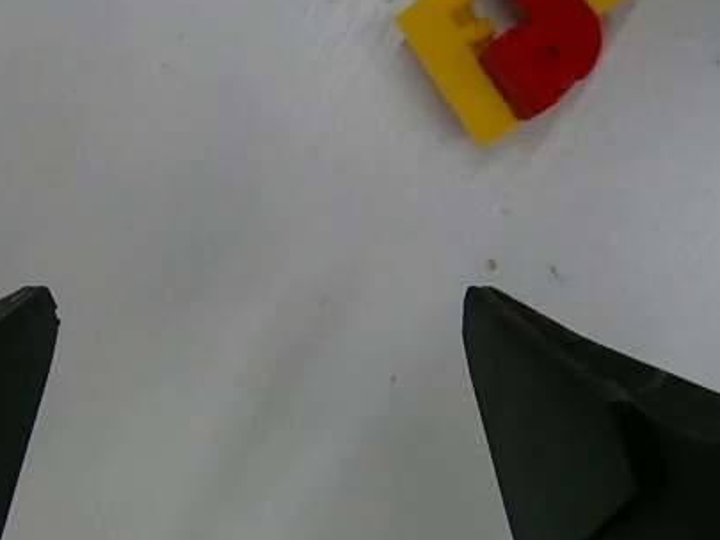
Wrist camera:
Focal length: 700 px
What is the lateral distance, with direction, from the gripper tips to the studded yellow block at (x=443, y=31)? right by 7.0 centimeters
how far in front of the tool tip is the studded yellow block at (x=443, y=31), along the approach roughly 15.0 centimeters
